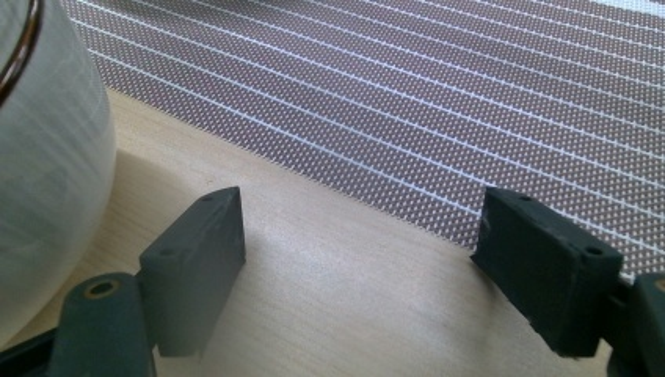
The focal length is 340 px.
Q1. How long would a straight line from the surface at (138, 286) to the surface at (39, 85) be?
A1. 0.038 meters

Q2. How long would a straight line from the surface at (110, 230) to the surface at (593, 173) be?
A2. 0.165 meters

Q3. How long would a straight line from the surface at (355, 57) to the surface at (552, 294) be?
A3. 0.118 meters

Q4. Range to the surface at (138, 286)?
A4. 0.062 meters

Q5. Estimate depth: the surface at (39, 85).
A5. 0.057 meters

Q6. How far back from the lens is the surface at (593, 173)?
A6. 0.118 meters

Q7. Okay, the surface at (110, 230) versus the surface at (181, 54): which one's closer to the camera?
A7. The surface at (110, 230)

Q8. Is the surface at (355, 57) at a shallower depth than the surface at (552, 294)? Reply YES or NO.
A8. NO

